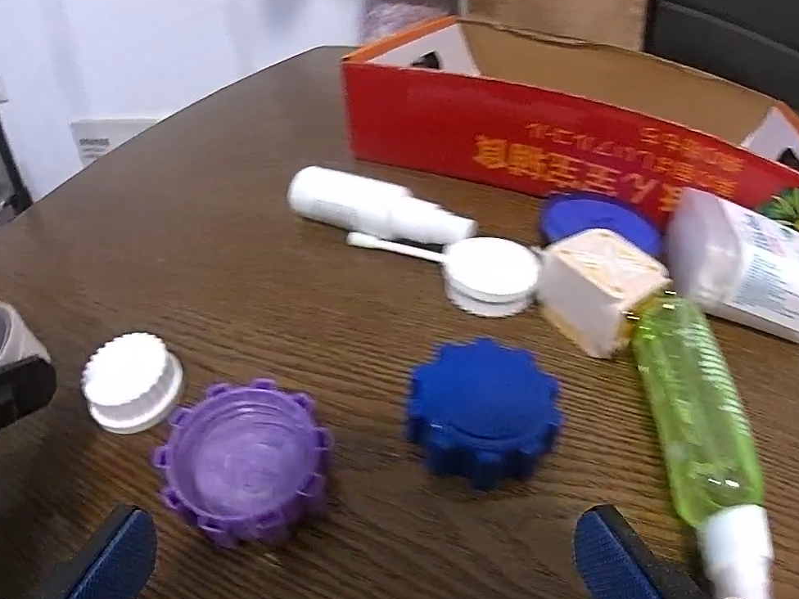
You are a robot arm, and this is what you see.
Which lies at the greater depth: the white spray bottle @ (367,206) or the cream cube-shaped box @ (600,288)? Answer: the white spray bottle
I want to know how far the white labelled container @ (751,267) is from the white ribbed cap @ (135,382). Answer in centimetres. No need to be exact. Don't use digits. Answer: twenty-six centimetres
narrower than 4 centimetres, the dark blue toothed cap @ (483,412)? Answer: no
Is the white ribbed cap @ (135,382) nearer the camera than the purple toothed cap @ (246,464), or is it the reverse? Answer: the purple toothed cap
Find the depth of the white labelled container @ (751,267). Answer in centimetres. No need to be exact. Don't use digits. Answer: seventeen centimetres
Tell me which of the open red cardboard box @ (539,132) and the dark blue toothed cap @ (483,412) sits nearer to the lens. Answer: the dark blue toothed cap
